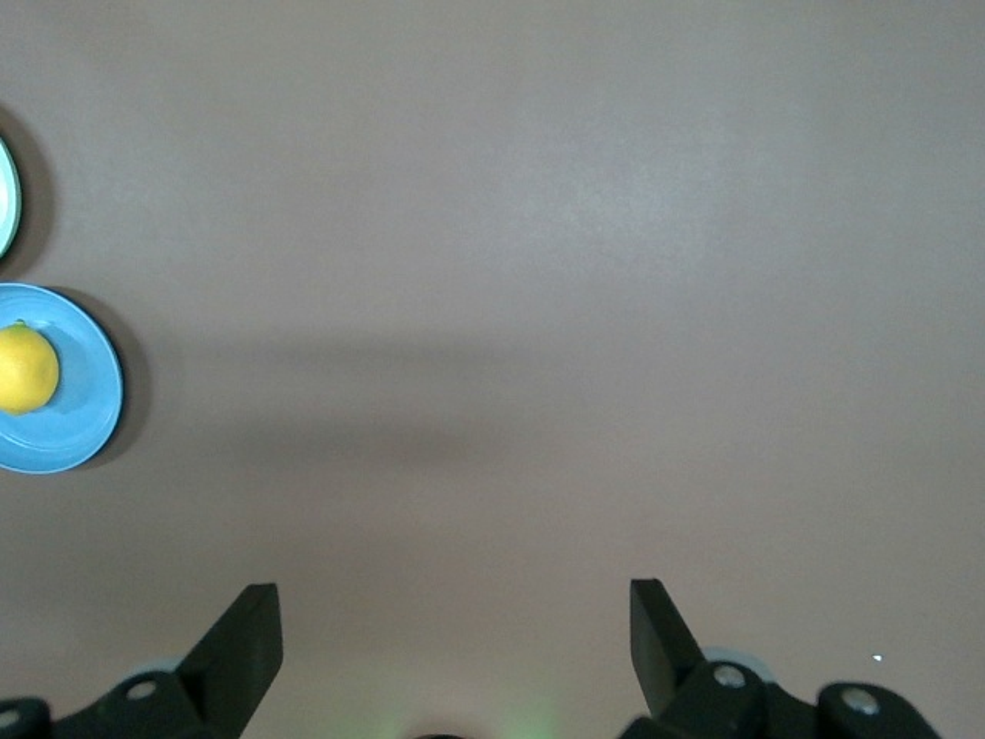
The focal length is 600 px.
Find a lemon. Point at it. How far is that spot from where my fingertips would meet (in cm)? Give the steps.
Where the fingertips would meet: at (457, 588), depth ≈ 16.4 cm
Lemon: at (28, 361), depth ≈ 56.6 cm
Ahead = object depth − fingertip depth = 56.6 − 16.4 = 40.2 cm
Right of the fingertips ≈ -43.9 cm
Down from the fingertips ≈ -7.0 cm
Total distance = √(ahead² + right² + down²) = √(40.2² + (-43.9)² + (-7.0)²) = 59.9 cm
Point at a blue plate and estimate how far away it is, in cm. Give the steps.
Position in the image: (46, 439)
Opposite edges: (61, 296), (61, 470)
Span in the image = 470 − 296 = 174 px
Actual span ≈ 18.3 cm
Depth = focal length × actual span ÷ span in the image = 600 × 18.3 ÷ 174 = 63.1 cm
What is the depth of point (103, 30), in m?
0.559
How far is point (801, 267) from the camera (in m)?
0.573
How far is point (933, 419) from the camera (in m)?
0.595
